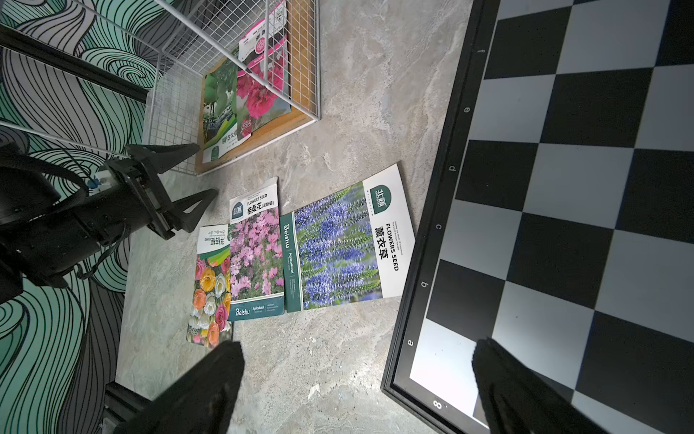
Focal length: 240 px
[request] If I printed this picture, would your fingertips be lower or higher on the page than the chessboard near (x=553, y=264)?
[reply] The fingertips are lower in the picture.
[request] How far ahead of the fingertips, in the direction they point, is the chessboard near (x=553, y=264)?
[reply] 0.049 m forward.
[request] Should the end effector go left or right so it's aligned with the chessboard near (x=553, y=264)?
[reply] Right, that's it.
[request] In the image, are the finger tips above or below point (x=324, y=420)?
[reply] In the image, the finger tips are above point (x=324, y=420).
